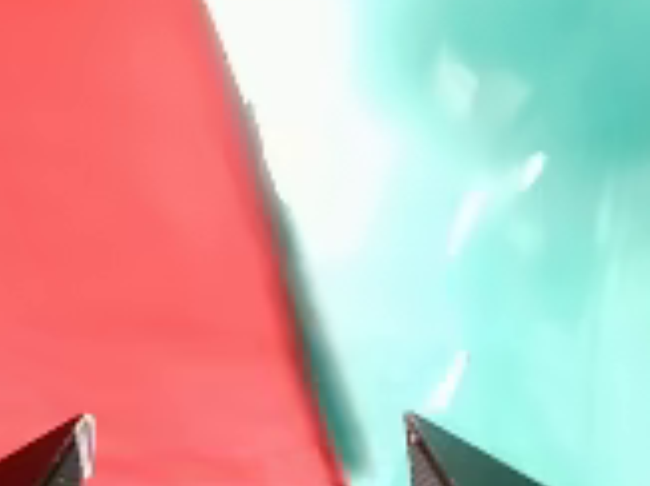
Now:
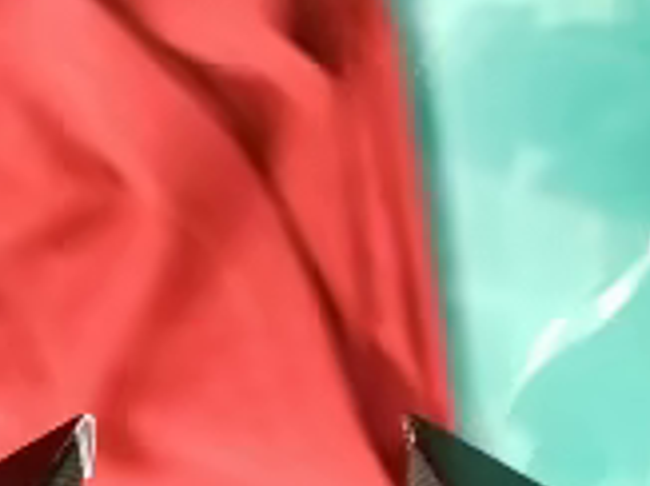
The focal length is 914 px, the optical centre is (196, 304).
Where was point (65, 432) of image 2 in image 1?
on the gripper
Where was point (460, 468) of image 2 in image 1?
on the gripper
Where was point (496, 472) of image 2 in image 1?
on the gripper
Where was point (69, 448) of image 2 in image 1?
on the gripper
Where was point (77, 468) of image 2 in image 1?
on the gripper
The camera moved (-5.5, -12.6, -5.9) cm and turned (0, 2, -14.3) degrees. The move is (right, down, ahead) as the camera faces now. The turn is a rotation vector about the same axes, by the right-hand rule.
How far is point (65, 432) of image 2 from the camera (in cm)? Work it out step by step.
Match in image 1: it moves with the camera, so can't triangulate
Estimated depth: about 15.8 cm
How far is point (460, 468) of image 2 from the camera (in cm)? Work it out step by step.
Match in image 1: it moves with the camera, so can't triangulate
Estimated depth: about 14.6 cm
